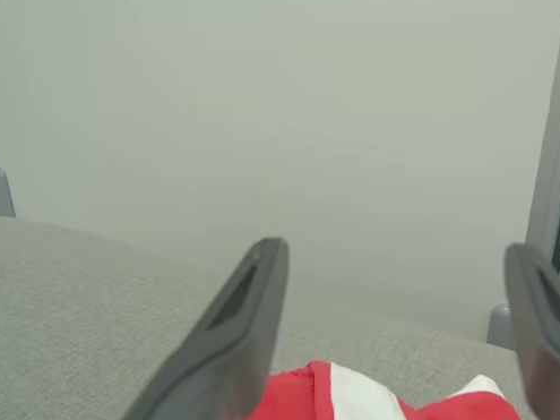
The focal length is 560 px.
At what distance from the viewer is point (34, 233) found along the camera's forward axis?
24.24 inches

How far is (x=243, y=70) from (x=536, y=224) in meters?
0.423

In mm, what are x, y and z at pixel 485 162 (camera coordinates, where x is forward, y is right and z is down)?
(601, 233, -56)

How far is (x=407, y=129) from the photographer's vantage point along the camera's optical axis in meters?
0.645

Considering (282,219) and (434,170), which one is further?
(282,219)

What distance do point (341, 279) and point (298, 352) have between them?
402 mm

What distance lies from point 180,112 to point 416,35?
0.379 metres

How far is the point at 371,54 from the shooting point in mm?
641

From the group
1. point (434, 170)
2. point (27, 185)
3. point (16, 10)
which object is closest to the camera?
point (434, 170)

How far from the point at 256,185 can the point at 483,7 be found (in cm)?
39.3

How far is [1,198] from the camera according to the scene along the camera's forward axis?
3.825ft

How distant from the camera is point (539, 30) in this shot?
20.70 inches

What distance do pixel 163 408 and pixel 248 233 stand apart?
2.527ft

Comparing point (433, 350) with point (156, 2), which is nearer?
point (433, 350)

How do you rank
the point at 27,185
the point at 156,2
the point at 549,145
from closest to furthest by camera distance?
the point at 549,145, the point at 156,2, the point at 27,185

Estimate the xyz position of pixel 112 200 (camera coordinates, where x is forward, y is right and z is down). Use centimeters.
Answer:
(99.7, -27.1, -1.5)

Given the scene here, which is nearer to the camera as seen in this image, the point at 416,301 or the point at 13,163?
the point at 416,301

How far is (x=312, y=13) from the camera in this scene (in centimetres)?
66.8

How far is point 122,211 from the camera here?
3.251 ft

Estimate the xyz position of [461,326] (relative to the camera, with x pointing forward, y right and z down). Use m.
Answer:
(0.688, 0.233, 0.152)

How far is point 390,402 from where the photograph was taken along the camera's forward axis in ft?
0.838

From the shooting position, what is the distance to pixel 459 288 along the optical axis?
67.1cm

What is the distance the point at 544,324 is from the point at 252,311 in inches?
1.79
